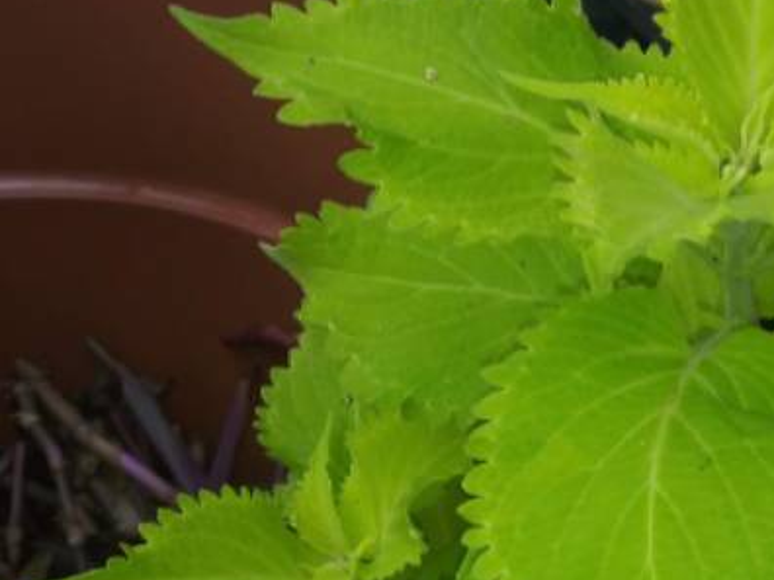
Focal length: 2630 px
distance camera to the chartreuse green leaf near 653,520 = 0.520 m
the green stem near 737,272 depth (from camera) = 0.555 m
depth of the spot at pixel 397,331 = 0.578 m
depth to the spot at pixel 497,506 = 0.521 m
the spot at pixel 724,571 camera distance = 0.516 m
the spot at pixel 747,383 observed depth = 0.537 m
